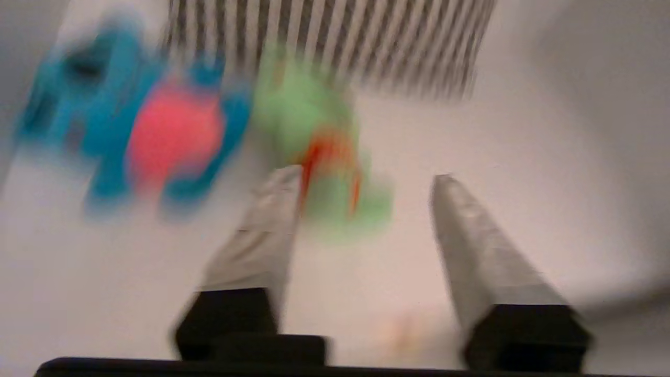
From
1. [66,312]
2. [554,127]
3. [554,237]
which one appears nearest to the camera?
[66,312]

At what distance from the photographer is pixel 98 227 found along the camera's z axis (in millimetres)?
277

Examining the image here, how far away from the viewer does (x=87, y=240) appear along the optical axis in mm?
269

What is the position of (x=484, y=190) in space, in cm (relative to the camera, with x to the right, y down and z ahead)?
(18.6, -0.1, 42.3)

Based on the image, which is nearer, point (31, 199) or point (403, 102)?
point (31, 199)

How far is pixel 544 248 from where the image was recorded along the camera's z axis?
0.40 m

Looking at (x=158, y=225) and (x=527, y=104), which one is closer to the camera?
(x=158, y=225)

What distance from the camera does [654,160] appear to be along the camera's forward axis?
0.49 m

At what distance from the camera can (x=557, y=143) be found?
524 mm

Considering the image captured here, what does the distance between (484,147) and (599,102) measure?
0.27 m

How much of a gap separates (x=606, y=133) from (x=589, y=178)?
0.12 metres

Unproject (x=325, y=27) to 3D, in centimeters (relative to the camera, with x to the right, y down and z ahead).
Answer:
(-1.0, -18.4, 38.0)

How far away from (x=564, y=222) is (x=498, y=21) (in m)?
0.37

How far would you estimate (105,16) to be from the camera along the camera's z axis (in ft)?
1.31

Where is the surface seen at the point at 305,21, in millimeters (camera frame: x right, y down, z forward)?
(-32, -186, 372)

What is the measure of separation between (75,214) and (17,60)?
127 mm

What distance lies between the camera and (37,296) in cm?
24.1

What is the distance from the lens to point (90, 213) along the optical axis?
0.28 metres

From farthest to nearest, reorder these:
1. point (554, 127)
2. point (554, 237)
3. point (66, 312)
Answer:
point (554, 127) > point (554, 237) > point (66, 312)

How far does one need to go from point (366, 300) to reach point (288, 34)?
29.4 cm

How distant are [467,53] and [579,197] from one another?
25.4 centimetres

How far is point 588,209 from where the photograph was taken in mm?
460

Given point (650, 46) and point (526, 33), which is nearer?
point (650, 46)
